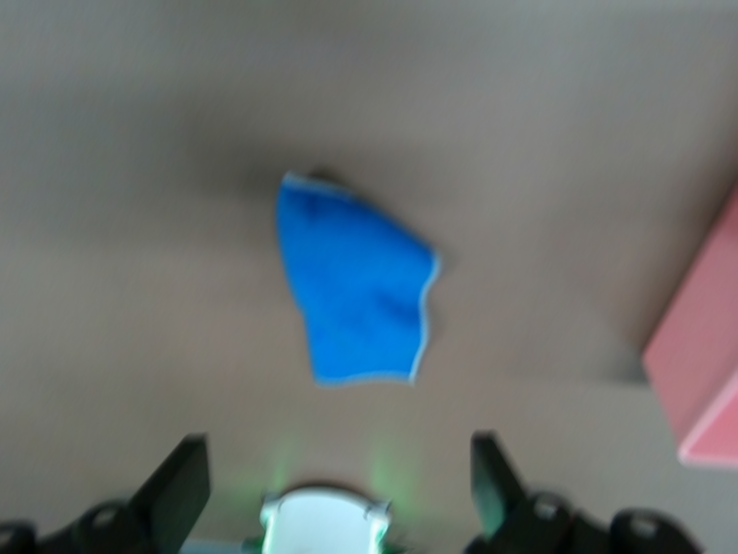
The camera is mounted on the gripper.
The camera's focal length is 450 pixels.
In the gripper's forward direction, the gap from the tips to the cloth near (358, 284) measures 22 cm.
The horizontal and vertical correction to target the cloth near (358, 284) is 0 cm to the right and 3 cm up.
